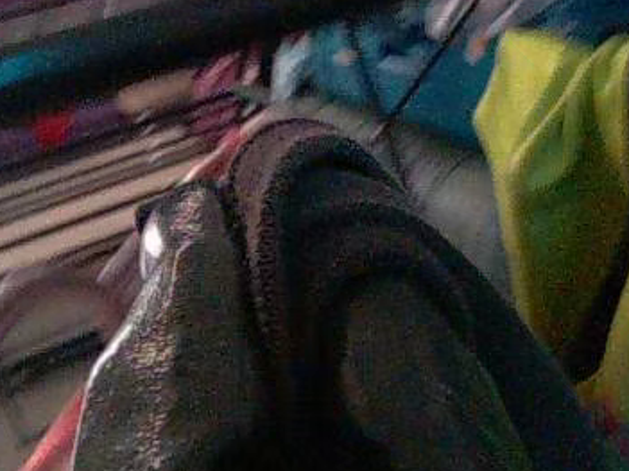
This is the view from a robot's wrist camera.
Operator: Estimate the camera's range to the surface at [533, 346].
A) 0.04 metres
B) 0.02 metres
C) 0.08 metres
Robot: C
Operator: Of the surface at [6, 70] and the surface at [239, 305], which one is farther from the camera?
A) the surface at [239, 305]
B) the surface at [6, 70]
Robot: B
Operator: Depth to the surface at [319, 303], please.
A) 0.03 metres
B) 0.32 metres
C) 0.07 metres
D) 0.15 metres
Robot: C
Operator: i need the depth for the surface at [527, 94]
A) 0.31 metres
B) 0.15 metres
Robot: A
Operator: Tell me the distance between the camera and the surface at [534, 97].
A) 0.15 metres
B) 0.31 metres
Robot: B
Operator: does the surface at [257, 235] exceed 0.05 metres in distance from the camera
A) Yes
B) No
Robot: A
Operator: Could you tell me how far apart the surface at [6, 70] and the surface at [319, 303] really are?
A) 0.36 metres
B) 0.17 metres
C) 0.11 metres
D) 0.25 metres
Robot: C
